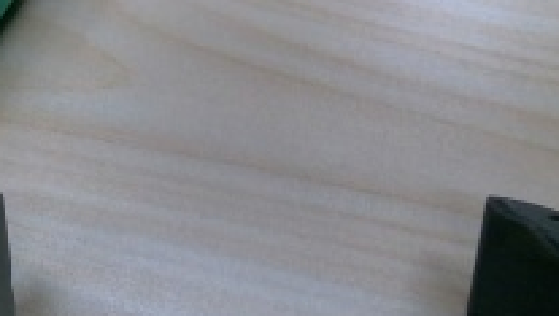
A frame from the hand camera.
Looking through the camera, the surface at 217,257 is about 0.110 m away.
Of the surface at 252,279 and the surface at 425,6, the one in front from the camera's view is the surface at 252,279.
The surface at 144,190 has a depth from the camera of 0.116 m.
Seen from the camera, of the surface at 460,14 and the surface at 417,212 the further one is the surface at 460,14.
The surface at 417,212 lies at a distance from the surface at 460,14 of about 0.057 m.
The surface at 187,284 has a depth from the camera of 0.107 m.
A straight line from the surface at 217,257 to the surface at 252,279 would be 0.008 m long.
